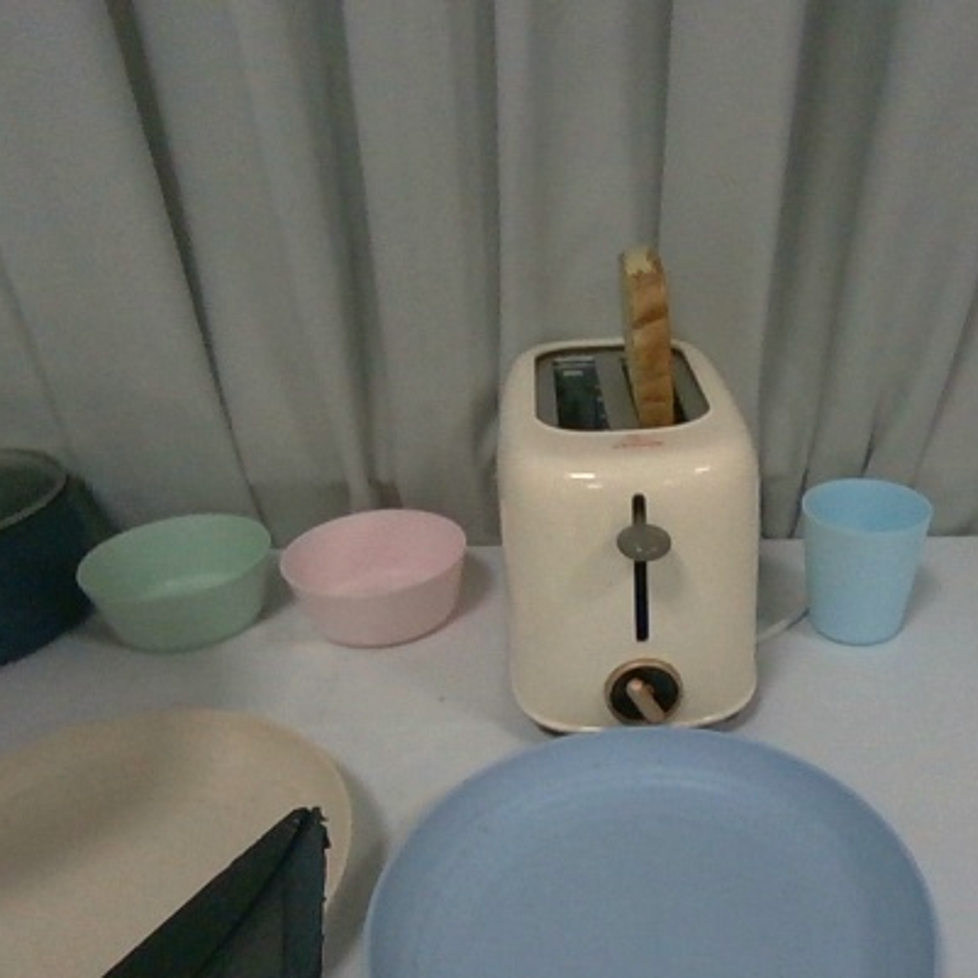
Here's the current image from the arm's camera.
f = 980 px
the blue plate at <654, 937> separation from fingertips: 0.32 meters.
TCP move to the beige plate at <42, 891> (L/R, U/D, F/B): Left 0.26 meters; down 0.26 meters; forward 0.23 meters.
